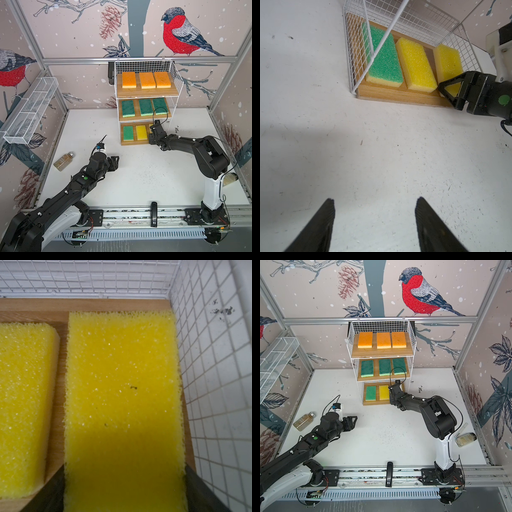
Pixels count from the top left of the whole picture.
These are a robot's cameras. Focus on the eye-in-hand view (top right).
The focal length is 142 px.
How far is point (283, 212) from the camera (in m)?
0.151
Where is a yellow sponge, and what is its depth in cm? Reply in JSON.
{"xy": [417, 63], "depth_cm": 30.2}
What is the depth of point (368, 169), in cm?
20.9
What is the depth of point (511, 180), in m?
0.376
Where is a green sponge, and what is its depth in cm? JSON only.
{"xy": [384, 61], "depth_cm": 25.7}
